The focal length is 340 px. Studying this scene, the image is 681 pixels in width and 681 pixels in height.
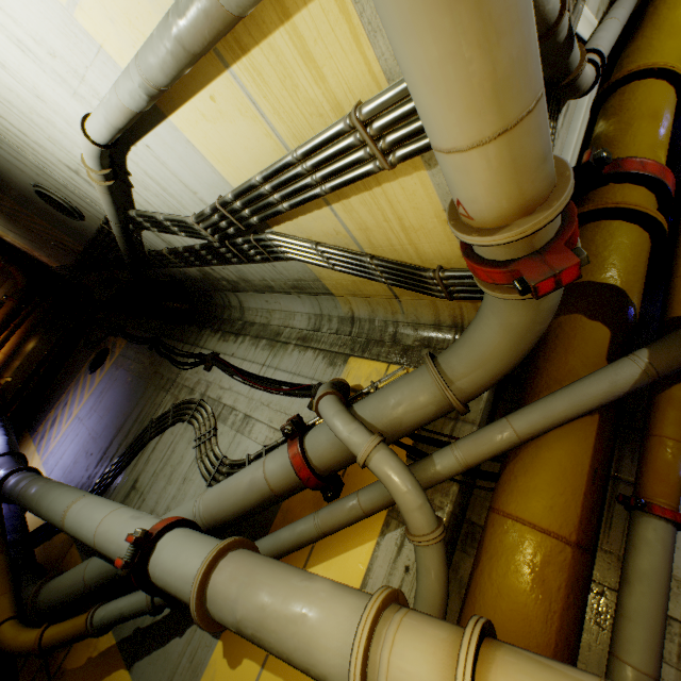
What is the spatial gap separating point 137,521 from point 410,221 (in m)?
4.02

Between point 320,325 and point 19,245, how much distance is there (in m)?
14.4

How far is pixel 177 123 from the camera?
3055 millimetres

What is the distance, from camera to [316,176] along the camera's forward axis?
106 inches

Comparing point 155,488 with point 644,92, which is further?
point 155,488

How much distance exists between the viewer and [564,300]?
3.20m

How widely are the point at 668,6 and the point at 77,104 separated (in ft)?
22.6

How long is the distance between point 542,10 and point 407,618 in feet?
11.8

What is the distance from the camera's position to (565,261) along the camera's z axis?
180 centimetres

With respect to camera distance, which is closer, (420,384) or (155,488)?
(420,384)

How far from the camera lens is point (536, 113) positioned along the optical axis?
4.72 ft

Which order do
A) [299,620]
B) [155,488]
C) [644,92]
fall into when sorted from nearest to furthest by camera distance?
1. [299,620]
2. [644,92]
3. [155,488]

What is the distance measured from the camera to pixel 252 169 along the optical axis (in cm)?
317

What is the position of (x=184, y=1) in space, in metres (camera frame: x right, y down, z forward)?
(-0.83, -1.79, 1.80)

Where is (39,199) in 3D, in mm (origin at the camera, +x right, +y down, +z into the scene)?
(-5959, -2795, 6750)

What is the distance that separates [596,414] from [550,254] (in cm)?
158

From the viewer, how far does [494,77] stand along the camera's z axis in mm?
1280

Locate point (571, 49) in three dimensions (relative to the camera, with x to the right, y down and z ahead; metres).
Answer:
(1.69, -2.12, 2.48)

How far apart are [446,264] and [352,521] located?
2561 mm

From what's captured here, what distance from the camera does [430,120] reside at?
1.50 metres

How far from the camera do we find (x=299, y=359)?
5242 mm

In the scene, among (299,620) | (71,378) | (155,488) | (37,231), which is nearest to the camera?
(299,620)

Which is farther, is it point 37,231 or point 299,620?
point 37,231
